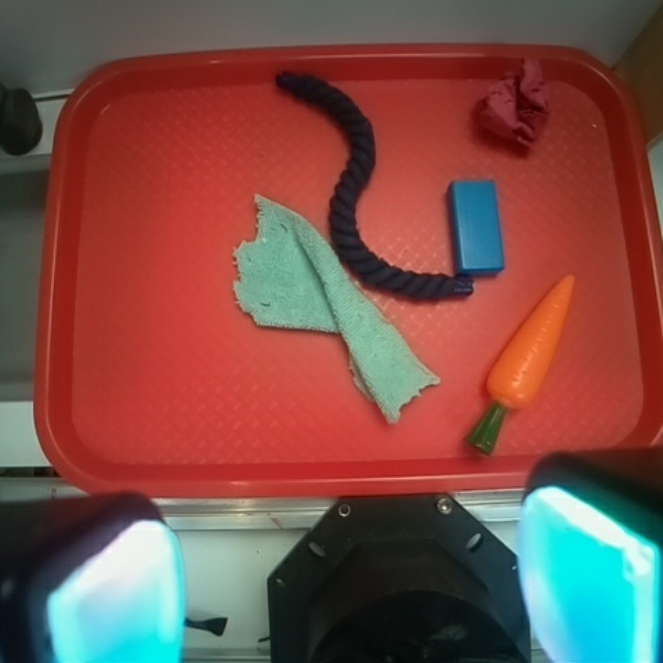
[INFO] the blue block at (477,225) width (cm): 3
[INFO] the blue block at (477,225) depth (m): 0.29
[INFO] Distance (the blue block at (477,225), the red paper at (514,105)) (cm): 8
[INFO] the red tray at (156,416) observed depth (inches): 11
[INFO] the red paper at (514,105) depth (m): 0.29
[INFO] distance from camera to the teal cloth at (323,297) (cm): 29
